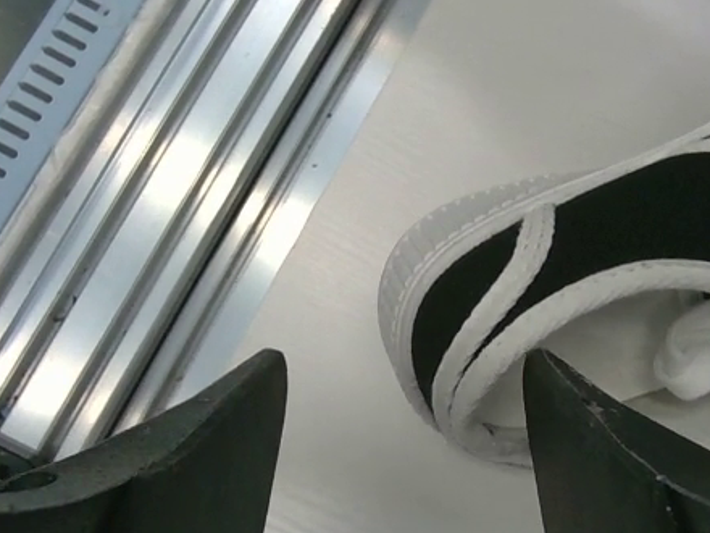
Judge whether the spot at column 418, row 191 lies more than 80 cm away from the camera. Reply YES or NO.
NO
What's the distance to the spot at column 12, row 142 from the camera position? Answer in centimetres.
about 34.0 cm
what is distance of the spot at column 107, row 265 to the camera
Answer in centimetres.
about 33.3 cm
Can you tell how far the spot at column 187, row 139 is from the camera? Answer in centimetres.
about 34.1 cm
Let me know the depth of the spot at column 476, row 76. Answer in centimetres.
about 34.6 cm
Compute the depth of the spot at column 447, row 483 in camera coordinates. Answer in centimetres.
about 31.7 cm
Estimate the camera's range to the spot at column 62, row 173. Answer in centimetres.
about 33.8 cm
